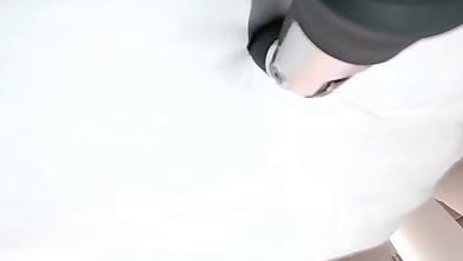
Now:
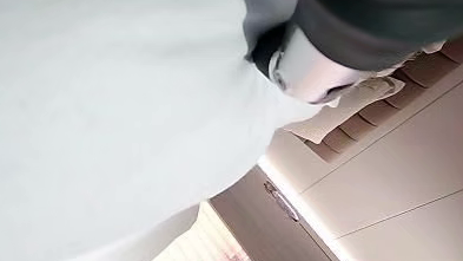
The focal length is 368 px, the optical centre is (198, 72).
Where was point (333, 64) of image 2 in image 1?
on the gripper
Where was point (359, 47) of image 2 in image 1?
on the gripper
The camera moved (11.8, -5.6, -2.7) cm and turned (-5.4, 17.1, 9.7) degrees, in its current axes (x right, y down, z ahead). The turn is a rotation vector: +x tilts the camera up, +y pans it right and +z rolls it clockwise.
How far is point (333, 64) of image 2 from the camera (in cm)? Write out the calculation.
In image 1: it moves with the camera, so can't triangulate
Estimated depth: about 10.5 cm
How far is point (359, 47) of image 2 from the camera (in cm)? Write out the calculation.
In image 1: it moves with the camera, so can't triangulate
Estimated depth: about 9.3 cm
